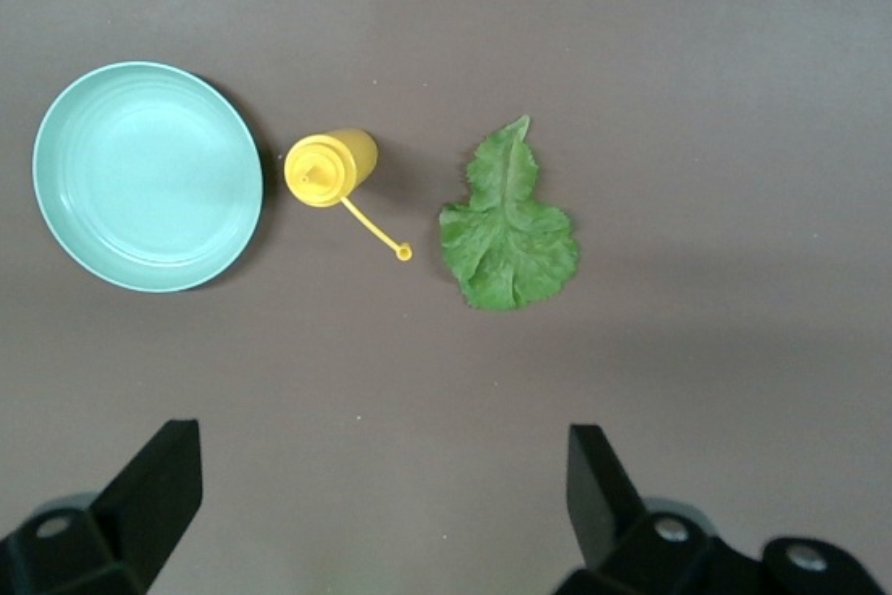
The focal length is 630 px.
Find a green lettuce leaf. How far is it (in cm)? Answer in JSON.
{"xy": [509, 246], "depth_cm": 54.9}
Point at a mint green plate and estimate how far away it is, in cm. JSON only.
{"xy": [146, 162], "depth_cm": 54.7}
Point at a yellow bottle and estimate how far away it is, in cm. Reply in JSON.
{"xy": [325, 165], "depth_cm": 39.7}
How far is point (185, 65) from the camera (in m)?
0.54
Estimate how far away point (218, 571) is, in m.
0.63
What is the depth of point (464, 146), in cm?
54.3
